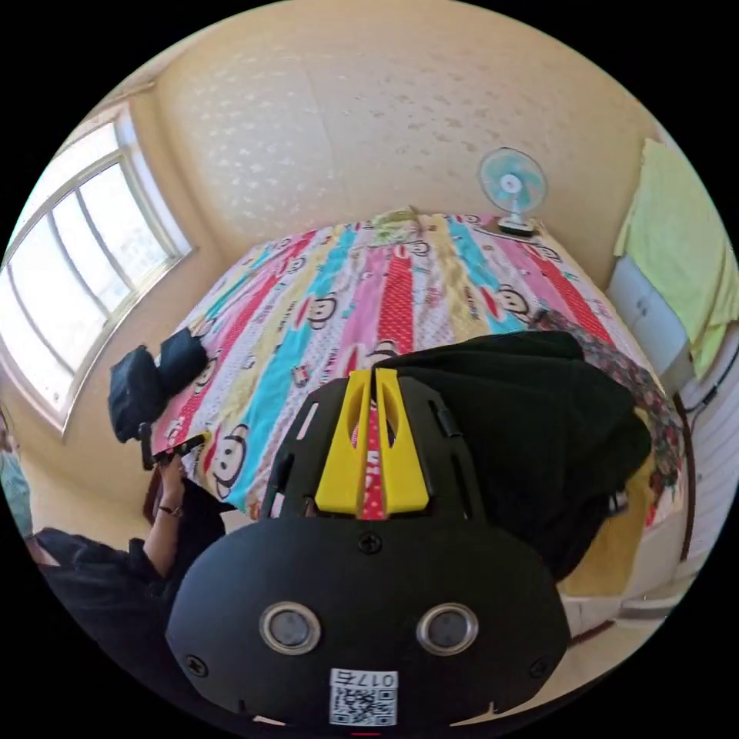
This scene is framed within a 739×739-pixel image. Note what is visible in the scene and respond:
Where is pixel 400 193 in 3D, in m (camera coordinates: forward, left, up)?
(0.983, -0.177, 1.067)

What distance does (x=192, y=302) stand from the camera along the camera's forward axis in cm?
123.0

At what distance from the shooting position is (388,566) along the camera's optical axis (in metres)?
0.039

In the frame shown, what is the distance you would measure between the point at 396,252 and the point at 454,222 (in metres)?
0.488

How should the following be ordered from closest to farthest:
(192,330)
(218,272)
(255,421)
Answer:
(255,421), (192,330), (218,272)

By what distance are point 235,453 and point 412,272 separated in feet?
2.549

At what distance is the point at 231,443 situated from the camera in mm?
451

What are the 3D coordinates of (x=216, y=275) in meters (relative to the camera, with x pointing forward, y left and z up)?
(1.395, 1.263, 0.837)

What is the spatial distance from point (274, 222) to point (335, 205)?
486 millimetres

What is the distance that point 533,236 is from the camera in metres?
0.748

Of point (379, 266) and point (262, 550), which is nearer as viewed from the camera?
point (262, 550)

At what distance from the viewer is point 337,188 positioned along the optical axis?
101.0cm

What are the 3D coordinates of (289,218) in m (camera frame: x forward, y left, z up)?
(1.200, 0.558, 1.100)

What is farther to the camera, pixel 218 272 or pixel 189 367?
pixel 218 272

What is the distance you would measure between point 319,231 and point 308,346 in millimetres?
1053

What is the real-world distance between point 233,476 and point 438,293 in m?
0.735

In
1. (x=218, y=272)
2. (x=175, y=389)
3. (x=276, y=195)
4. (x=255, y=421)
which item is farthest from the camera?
(x=218, y=272)

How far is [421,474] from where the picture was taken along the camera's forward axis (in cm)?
6.6

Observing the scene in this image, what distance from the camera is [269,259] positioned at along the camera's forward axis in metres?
1.109

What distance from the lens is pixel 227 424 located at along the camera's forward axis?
0.486m

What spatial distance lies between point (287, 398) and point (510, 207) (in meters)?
1.303

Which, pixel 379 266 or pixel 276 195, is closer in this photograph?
pixel 379 266

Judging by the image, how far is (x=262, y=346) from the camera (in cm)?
64.3
